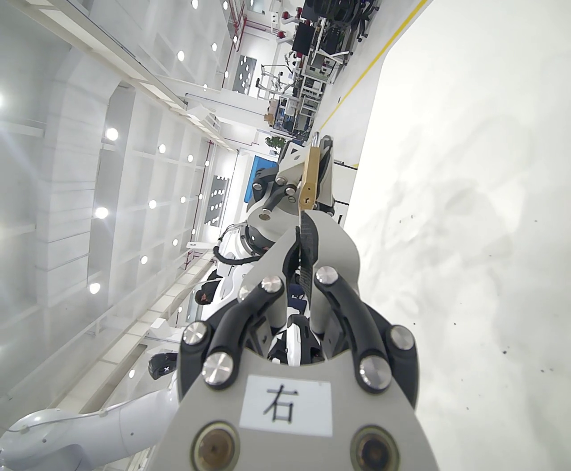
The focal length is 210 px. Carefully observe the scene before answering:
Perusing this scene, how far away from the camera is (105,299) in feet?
13.393

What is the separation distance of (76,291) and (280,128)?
598.6cm

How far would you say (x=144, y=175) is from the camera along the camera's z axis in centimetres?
456.0

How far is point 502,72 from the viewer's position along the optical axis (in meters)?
0.175

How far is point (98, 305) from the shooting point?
3.936 metres

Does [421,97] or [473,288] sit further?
[421,97]

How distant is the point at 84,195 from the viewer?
329.9 centimetres

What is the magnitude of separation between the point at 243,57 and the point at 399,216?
313.26 inches

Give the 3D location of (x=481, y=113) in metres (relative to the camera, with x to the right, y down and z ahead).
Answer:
(0.183, -0.106, 0.194)

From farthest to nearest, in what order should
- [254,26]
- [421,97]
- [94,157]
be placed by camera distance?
[254,26] > [94,157] > [421,97]

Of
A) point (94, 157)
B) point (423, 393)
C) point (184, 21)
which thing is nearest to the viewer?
point (423, 393)

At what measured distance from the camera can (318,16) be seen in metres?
3.660

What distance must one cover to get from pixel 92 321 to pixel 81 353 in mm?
589

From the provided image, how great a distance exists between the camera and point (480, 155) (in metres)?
0.188

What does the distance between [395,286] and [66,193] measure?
451.2 cm

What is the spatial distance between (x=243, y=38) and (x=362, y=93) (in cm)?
537.1

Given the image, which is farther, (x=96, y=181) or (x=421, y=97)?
(x=96, y=181)

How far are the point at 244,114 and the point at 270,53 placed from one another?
7.812ft

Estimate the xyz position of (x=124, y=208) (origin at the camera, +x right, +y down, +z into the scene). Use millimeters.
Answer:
(-3374, -327, 4193)

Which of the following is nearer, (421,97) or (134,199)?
(421,97)

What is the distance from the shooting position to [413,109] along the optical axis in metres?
0.308

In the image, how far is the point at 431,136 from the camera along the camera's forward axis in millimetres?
260

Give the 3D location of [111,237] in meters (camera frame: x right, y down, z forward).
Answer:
(-3.496, 0.257, 3.990)
